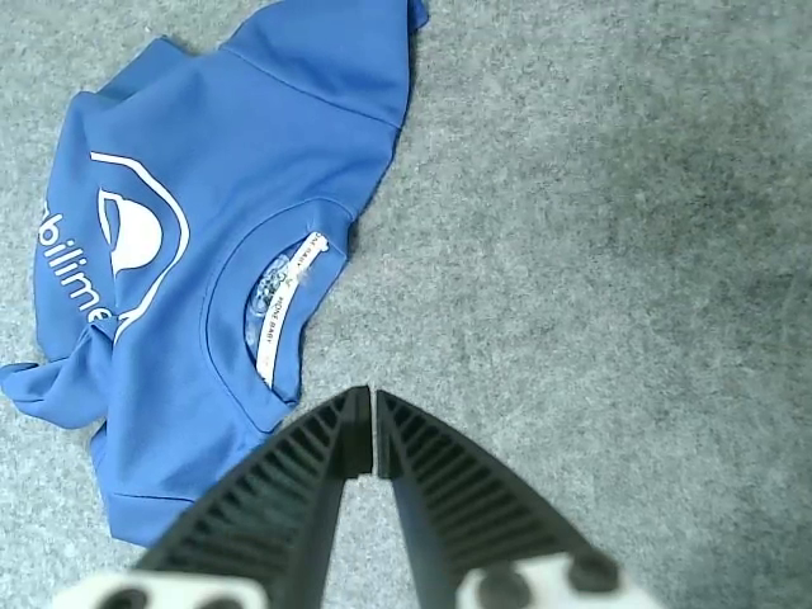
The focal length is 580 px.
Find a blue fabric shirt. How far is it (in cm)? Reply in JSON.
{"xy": [204, 165], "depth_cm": 28.0}
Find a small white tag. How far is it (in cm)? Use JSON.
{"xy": [314, 244], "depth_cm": 27.4}
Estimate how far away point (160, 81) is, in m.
0.280
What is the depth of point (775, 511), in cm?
25.6
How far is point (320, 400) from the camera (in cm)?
28.0
